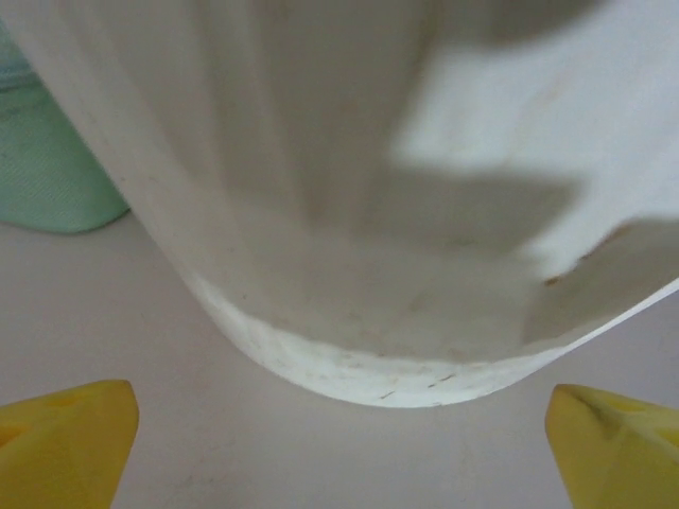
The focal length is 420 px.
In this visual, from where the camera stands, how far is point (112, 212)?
8.02 inches

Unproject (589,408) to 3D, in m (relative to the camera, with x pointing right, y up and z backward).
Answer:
(0.049, -0.030, -0.080)

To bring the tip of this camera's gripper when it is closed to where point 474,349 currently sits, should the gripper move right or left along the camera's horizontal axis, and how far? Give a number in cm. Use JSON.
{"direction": "right", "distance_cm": 3.4}

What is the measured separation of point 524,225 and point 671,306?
0.187 m

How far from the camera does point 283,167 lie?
6.6 centimetres

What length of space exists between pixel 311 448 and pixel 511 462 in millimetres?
76

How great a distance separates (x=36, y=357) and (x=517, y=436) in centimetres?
19.8

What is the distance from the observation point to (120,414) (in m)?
0.089

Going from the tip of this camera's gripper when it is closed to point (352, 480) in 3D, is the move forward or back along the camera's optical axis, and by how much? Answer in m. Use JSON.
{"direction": "forward", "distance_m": 0.056}

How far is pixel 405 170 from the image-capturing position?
0.195ft

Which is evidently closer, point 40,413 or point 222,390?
point 40,413

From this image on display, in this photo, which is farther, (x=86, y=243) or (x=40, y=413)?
(x=86, y=243)

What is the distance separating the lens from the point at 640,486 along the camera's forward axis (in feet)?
0.221

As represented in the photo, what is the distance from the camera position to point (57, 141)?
0.165 m

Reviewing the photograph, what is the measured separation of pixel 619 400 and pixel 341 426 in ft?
0.335

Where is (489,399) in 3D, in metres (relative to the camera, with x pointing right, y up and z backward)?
(0.062, -0.059, -0.168)

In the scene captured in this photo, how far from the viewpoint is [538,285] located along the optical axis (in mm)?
80

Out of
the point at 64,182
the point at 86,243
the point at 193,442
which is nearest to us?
the point at 193,442

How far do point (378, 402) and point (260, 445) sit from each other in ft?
0.155

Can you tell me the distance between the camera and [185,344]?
0.178 meters

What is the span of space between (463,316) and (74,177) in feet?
0.570

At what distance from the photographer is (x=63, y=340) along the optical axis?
0.177 meters

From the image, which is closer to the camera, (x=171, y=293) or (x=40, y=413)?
(x=40, y=413)

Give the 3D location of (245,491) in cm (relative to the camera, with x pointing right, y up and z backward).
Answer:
(-3.3, -8.4, -14.7)

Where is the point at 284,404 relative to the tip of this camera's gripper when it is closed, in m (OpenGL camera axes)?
(-0.022, -0.026, -0.071)

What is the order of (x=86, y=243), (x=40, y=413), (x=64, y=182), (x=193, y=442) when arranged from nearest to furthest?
(x=40, y=413) → (x=193, y=442) → (x=64, y=182) → (x=86, y=243)

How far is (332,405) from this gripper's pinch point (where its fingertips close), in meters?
0.076
